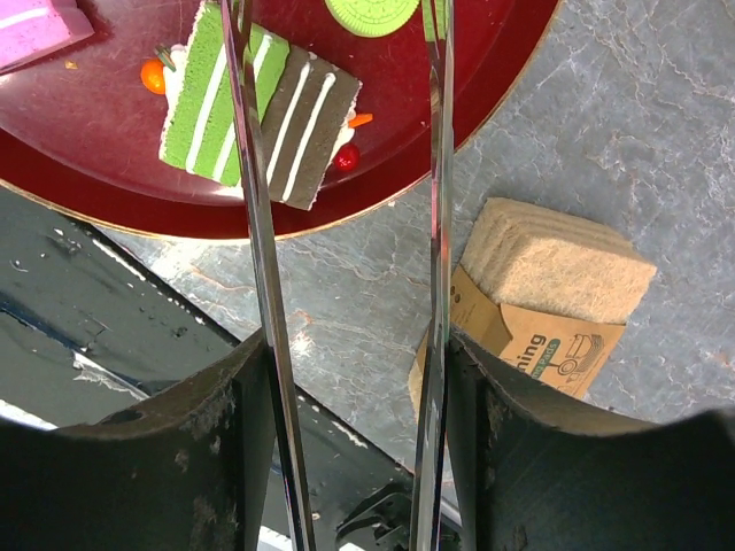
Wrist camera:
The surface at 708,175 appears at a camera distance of 296 mm.
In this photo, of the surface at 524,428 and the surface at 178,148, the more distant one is the surface at 178,148.
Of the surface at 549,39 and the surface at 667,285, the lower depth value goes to the surface at 549,39.
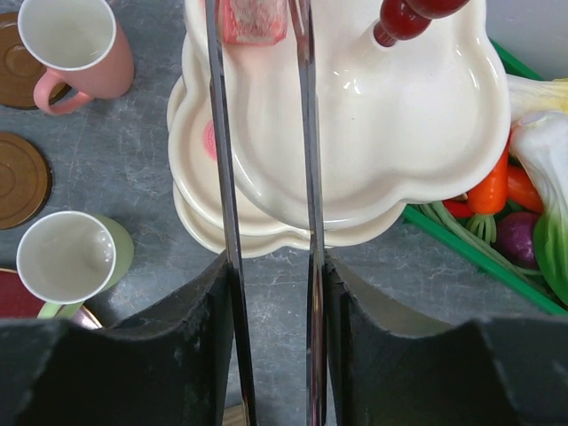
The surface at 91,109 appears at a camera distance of 409 mm.
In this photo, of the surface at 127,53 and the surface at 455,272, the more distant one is the surface at 455,272.
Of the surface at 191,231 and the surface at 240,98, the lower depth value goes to the surface at 240,98.
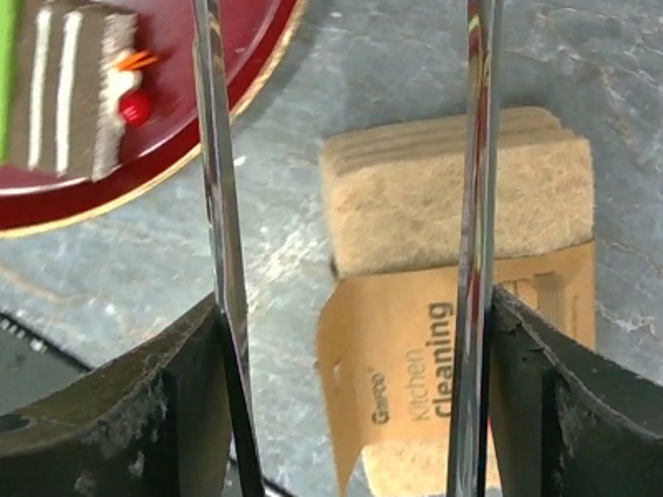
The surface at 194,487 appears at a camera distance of 111 mm.
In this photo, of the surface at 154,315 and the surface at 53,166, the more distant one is the surface at 154,315.
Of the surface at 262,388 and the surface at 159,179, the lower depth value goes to the surface at 159,179.
